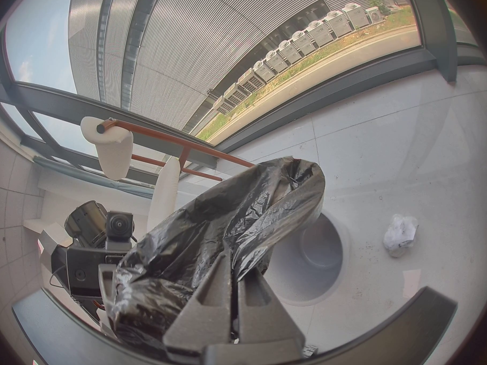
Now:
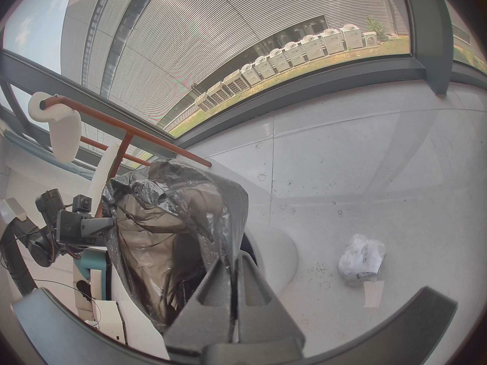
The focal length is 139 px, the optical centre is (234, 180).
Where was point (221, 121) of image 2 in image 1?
[261, 126]
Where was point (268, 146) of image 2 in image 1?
[312, 147]
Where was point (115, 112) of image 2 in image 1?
[156, 129]
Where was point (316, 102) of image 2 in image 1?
[347, 102]
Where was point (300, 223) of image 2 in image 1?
[349, 210]
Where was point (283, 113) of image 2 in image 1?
[319, 115]
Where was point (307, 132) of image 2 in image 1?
[345, 131]
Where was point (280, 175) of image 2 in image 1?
[327, 171]
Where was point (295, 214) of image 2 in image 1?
[344, 203]
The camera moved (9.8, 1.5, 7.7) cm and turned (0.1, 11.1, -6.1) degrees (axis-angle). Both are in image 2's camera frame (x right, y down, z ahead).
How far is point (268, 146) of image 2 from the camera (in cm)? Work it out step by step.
Same point in image 1: (312, 147)
Lens distortion: too large to triangulate
Estimated depth ~ 47.5 cm
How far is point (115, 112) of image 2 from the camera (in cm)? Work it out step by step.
Same point in image 1: (156, 129)
Lens distortion: too large to triangulate
Estimated depth ~ 61.6 cm
